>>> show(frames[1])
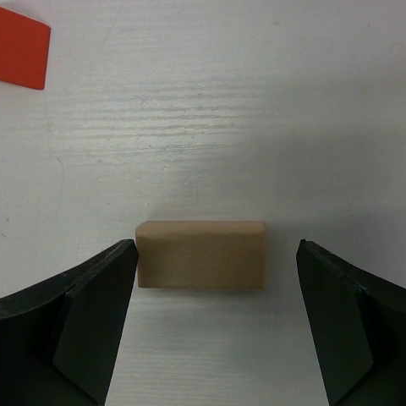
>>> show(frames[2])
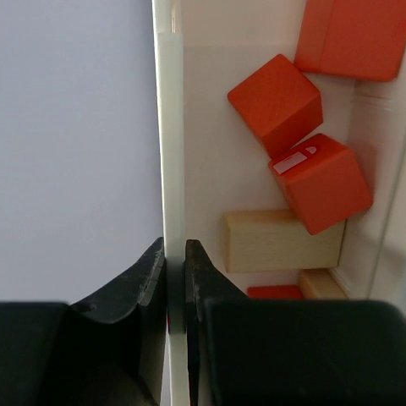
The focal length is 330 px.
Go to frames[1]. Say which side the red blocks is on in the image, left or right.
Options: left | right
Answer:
left
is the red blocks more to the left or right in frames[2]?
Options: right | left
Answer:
right
